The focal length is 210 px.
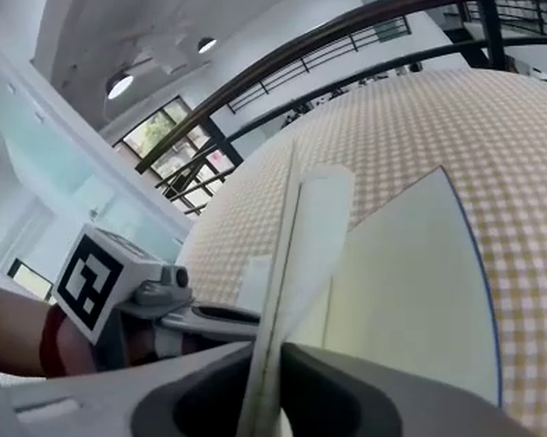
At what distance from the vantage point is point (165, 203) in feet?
5.47

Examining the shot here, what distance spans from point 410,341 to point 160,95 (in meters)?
6.89

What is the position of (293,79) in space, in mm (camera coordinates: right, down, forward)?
(659, -4667, 6409)

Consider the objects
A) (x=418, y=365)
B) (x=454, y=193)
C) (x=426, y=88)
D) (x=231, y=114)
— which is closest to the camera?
(x=418, y=365)

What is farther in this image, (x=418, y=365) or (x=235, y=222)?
(x=235, y=222)

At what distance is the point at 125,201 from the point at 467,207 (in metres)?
1.93

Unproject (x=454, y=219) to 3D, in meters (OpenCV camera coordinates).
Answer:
(0.202, -0.003, 0.190)

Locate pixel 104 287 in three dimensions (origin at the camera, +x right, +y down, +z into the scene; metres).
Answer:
(-0.111, 0.043, 0.111)

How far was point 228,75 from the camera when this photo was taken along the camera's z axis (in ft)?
20.70

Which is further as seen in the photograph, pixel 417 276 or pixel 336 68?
pixel 336 68

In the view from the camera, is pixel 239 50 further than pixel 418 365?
Yes

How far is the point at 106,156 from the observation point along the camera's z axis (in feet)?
4.27

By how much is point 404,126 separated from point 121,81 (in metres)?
4.40

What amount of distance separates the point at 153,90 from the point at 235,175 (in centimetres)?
583.0

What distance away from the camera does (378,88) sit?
0.56m

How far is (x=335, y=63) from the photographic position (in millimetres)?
5701

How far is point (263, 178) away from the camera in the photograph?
0.54m

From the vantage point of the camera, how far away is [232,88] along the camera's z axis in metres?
0.94

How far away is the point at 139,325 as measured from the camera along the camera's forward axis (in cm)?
11.7

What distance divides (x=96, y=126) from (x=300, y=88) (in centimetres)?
599.8

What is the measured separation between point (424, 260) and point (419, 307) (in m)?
0.05

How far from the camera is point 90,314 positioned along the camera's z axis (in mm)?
104

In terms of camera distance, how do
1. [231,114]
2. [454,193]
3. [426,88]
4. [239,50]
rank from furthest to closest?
[231,114], [239,50], [426,88], [454,193]
